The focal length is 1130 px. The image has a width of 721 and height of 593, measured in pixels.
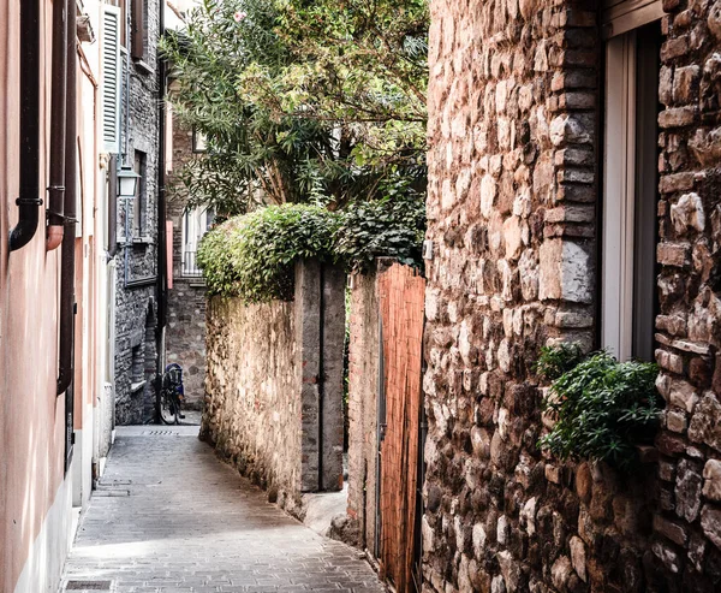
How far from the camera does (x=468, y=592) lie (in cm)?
605

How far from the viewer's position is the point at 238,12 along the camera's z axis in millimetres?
19375

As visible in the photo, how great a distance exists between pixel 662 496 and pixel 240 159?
15.9 metres

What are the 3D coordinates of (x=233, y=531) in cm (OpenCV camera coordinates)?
(-122, 225, 1083)

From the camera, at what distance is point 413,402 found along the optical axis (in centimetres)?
770

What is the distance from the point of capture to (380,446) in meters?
8.94

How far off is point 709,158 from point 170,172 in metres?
21.5

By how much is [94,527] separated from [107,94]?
6.58 metres

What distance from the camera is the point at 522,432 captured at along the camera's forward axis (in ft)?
16.8

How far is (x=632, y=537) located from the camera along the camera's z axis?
3844 millimetres

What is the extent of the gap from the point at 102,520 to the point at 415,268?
494 cm

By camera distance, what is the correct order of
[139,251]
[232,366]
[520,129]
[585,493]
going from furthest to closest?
[139,251] → [232,366] → [520,129] → [585,493]

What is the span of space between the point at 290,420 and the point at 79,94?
13.0 ft

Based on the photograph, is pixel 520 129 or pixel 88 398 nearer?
pixel 520 129

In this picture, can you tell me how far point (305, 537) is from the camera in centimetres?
1034

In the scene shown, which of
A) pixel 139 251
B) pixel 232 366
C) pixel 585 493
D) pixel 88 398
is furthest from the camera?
pixel 139 251

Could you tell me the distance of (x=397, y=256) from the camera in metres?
9.14

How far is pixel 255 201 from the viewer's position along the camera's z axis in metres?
20.0

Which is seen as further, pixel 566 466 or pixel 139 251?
pixel 139 251

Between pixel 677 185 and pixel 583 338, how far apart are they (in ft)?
3.62

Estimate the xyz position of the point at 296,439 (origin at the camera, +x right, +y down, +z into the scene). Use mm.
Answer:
(-655, 1457, 11500)

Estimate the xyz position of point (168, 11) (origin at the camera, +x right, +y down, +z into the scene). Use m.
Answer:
(-4.47, -6.64, 26.30)

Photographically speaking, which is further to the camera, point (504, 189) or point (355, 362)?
point (355, 362)
